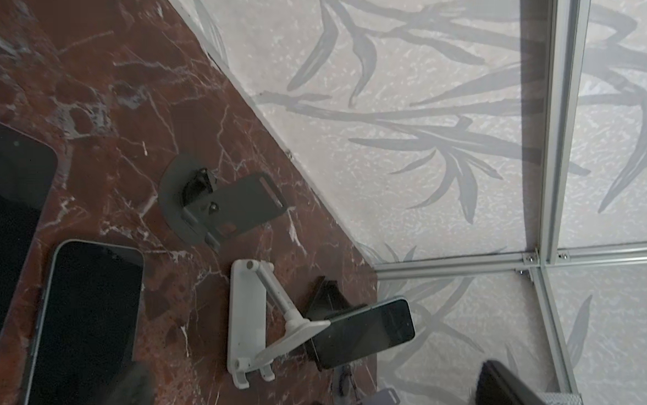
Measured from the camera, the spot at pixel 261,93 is 535 millimeters away.
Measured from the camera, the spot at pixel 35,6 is 253 millimeters away.
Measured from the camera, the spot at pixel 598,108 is 517 millimeters away.
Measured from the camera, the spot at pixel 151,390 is 100 millimeters away.
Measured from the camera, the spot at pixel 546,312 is 802 millimeters away.
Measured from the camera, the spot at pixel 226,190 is 323 millimeters away.
